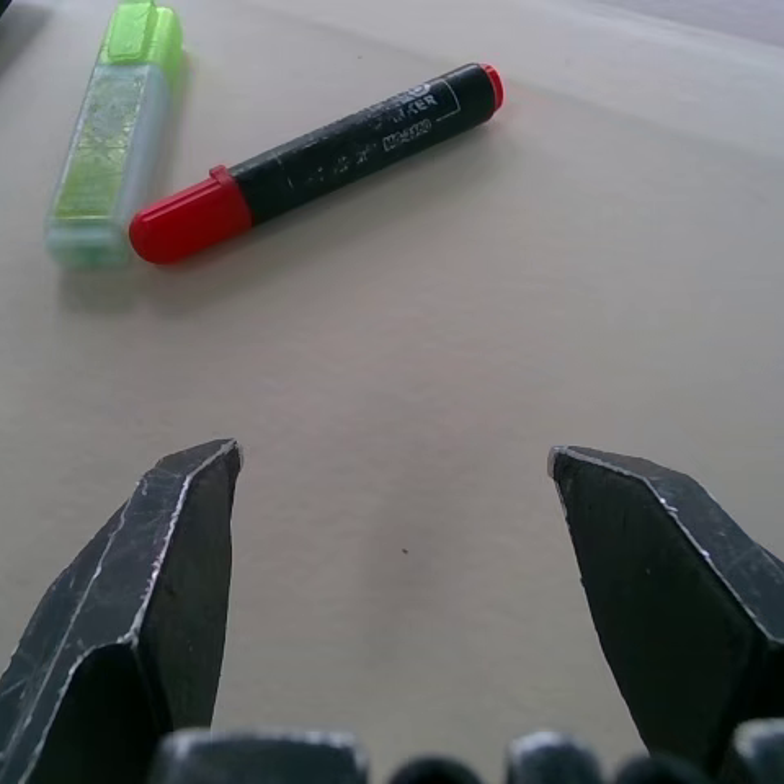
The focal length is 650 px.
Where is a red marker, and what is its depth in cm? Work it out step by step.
Pixel: (245, 195)
Edge pixels: (132, 244), (499, 76)
Apparent span = √((499 − 132)² + (244 − 76)²) = 404 px
Real span ≈ 13.2 cm
Distance = focal length × real span ÷ apparent span = 650 × 13.2 ÷ 404 = 21.2 cm
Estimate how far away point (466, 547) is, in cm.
14.7
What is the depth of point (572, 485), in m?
0.097
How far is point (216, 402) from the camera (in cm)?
17.1
